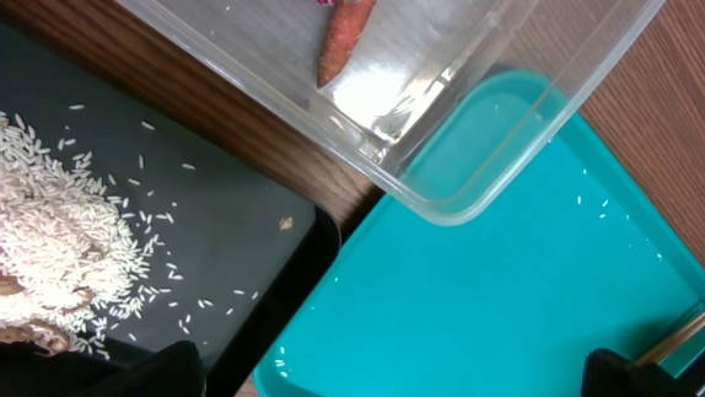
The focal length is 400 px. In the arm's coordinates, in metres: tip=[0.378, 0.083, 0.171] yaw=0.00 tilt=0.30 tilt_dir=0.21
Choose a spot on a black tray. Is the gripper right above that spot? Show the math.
Black tray: at (233, 251)
Spot straight below the gripper: (312, 172)
Offset right in the image ≈ -0.053 m
Offset up in the image ≈ -0.048 m
Image right, in the arm's axes = (cos(yaw), sin(yaw)) = (cos(0.00), sin(0.00)) = (1.000, 0.000)
Image up, in the arm's axes = (-sin(yaw), cos(yaw)) = (0.000, 1.000)
Move = offset right × image right + offset up × image up = -0.053 × (1.000, 0.000) + (-0.048) × (0.000, 1.000) = (-0.053, -0.048) m
New position = tip + move = (0.378, 0.083) + (-0.053, -0.048) = (0.325, 0.035) m
Length of the move = √((-0.053)² + (-0.048)²) = 0.072 m
Lined up (within 0.02 m)? 0.072 ≥ 0.02, so no
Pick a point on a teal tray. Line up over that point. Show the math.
Teal tray: at (455, 318)
Spot straight below the gripper: (312, 172)
Offset right in the image ≈ 0.107 m
Offset up in the image ≈ -0.133 m
Image right, in the arm's axes = (cos(yaw), sin(yaw)) = (cos(0.00), sin(0.00)) = (1.000, 0.000)
Image up, in the arm's axes = (-sin(yaw), cos(yaw)) = (0.000, 1.000)
Move = offset right × image right + offset up × image up = 0.107 × (1.000, 0.000) + (-0.133) × (0.000, 1.000) = (0.107, -0.133) m
New position = tip + move = (0.378, 0.083) + (0.107, -0.133) = (0.485, -0.050) m
Length of the move = √(0.107² + (-0.133)²) = 0.171 m
Lined up before moving (within 0.02 m)? 0.171 ≥ 0.02, so no
